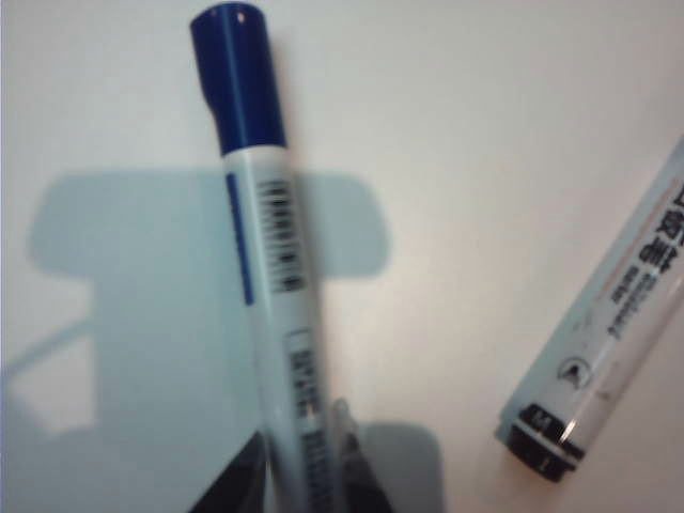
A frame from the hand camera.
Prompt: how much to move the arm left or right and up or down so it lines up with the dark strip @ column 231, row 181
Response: Left: 17 mm; up: 43 mm.

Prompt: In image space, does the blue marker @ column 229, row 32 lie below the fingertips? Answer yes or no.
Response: No.

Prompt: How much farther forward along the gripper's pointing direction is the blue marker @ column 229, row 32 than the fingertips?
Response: 47 mm.

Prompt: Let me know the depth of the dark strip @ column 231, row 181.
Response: 104 mm.

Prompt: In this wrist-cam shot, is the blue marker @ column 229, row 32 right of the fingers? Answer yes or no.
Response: No.

